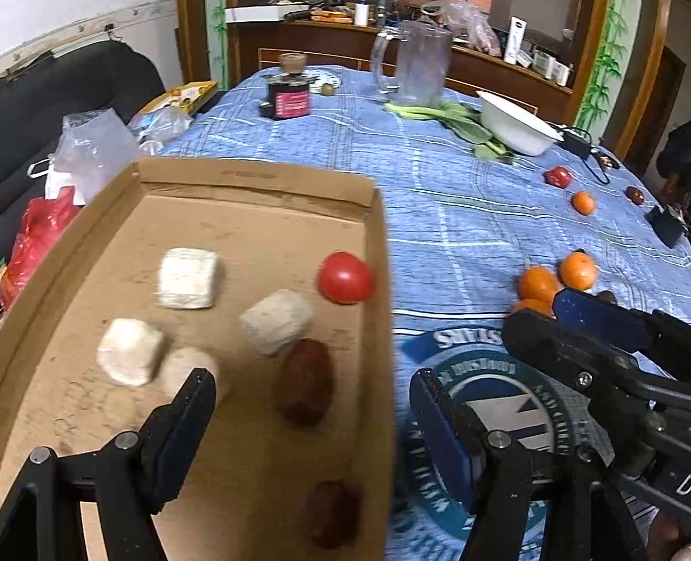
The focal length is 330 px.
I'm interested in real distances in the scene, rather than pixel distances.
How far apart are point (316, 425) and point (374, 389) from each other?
3.3 centimetres

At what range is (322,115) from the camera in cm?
38.1

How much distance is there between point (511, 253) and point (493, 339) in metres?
0.084

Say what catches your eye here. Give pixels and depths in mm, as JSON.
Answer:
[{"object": "shallow brown cardboard tray", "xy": [256, 177], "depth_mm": 233}, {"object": "round red tomato", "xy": [345, 278], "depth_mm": 186}]

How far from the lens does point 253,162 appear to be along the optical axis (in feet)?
0.743

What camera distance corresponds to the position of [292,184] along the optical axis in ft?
0.778

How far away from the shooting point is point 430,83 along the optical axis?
41.4 cm

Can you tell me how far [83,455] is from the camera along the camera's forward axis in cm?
5.7

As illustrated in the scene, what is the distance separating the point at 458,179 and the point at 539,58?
0.903 m

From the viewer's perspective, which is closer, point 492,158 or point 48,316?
point 48,316

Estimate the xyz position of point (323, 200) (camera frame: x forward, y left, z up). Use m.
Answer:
(0.246, 0.016, 0.061)

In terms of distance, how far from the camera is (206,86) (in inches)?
38.76

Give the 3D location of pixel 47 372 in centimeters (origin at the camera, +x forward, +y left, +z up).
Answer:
(12.6, 17.3, -5.4)

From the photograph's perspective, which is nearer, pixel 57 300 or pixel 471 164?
pixel 57 300

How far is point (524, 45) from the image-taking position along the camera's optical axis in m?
0.783

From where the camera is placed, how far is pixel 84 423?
116mm

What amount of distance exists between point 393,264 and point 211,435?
0.163 m

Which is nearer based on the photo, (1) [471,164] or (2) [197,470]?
(2) [197,470]
